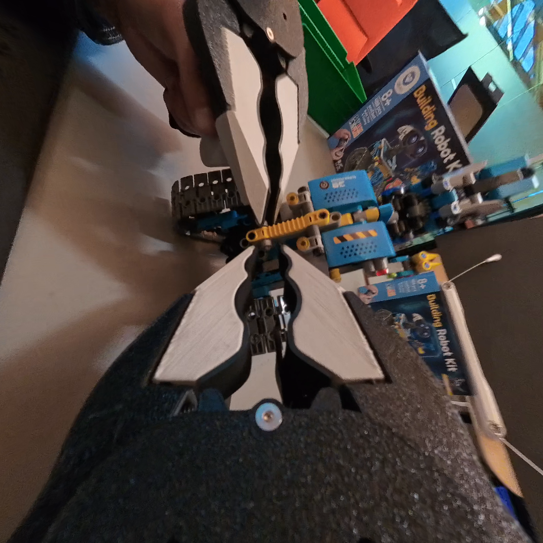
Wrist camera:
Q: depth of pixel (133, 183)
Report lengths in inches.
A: 8.0
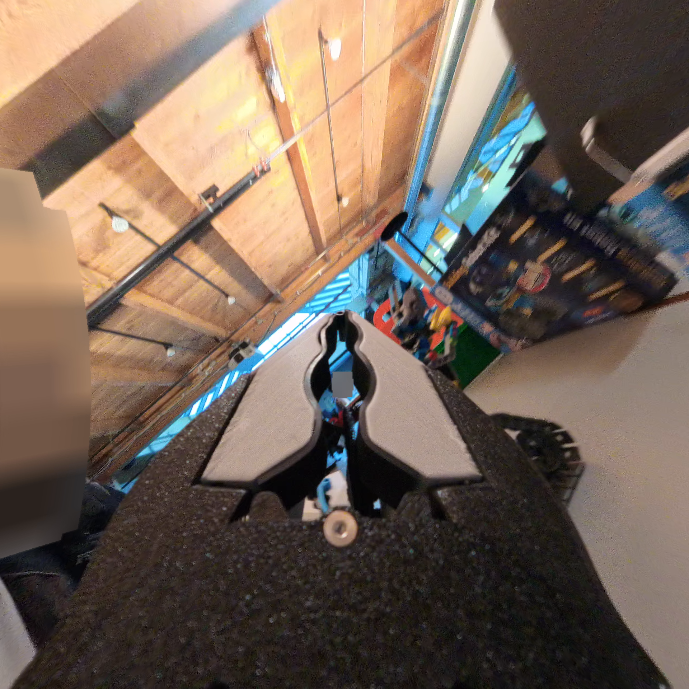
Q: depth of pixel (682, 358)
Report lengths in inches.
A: 9.8
